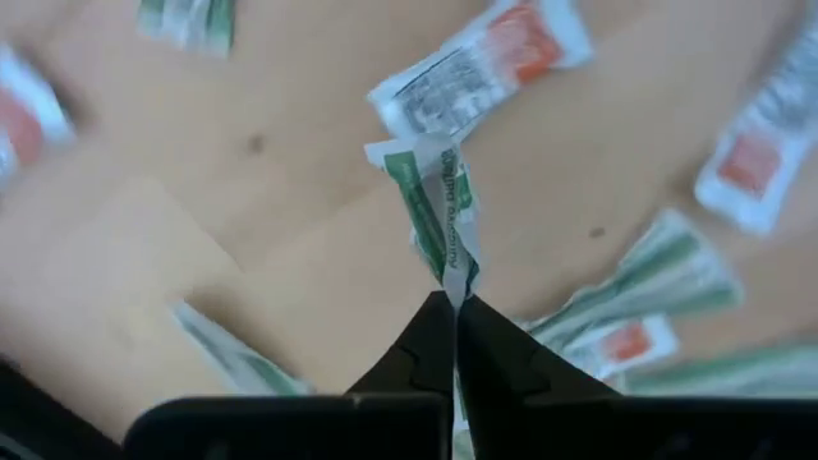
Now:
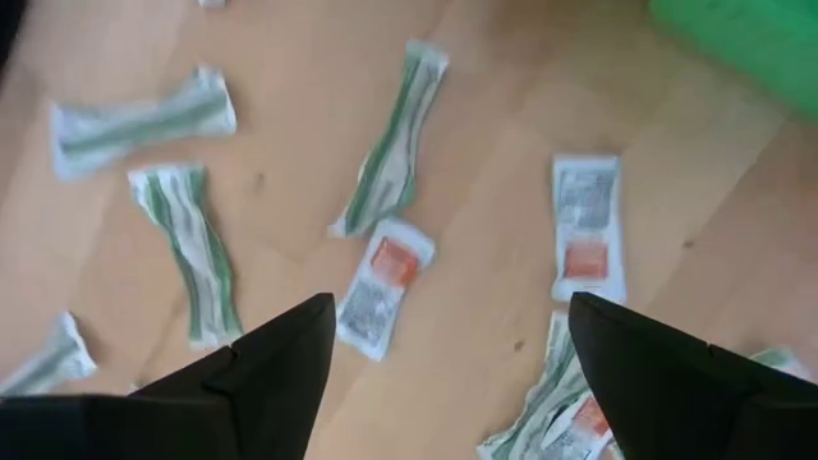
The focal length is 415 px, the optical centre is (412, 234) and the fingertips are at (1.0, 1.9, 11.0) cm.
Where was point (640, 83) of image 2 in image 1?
out of view
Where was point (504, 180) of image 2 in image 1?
out of view
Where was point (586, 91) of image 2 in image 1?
out of view
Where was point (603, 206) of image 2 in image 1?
[813, 100]
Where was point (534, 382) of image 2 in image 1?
[594, 282]
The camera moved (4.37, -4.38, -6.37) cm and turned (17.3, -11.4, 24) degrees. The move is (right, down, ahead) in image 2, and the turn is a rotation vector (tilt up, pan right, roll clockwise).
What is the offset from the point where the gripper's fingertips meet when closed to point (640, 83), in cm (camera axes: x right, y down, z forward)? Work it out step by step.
Same point in image 1: out of view, so can't triangulate
Estimated depth ≈ 16.4 cm
Right of the camera = (x - centre x) × depth / focal length = (640 - 412) × 16.4 / 415 = 9.0 cm
Down from the camera = (y - centre y) × depth / focal length = (83 - 234) × 16.4 / 415 = -6.0 cm
Offset = (right, down, depth) - fingertips = (9.0, -6.0, 16.4) - (1.0, 1.9, 11.0) = (8.0, -7.9, 5.4) cm
Would closing now pinch that exact spot? no
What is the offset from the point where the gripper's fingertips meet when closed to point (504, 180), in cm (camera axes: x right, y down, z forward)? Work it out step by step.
Same point in image 1: out of view, so can't triangulate
Estimated depth ≈ 17.4 cm
Right of the camera = (x - centre x) × depth / focal length = (504 - 412) × 17.4 / 415 = 3.9 cm
Down from the camera = (y - centre y) × depth / focal length = (180 - 234) × 17.4 / 415 = -2.3 cm
Offset = (right, down, depth) - fingertips = (3.9, -2.3, 17.4) - (1.0, 1.9, 11.0) = (2.9, -4.2, 6.4) cm
Would closing now pinch that exact spot? no
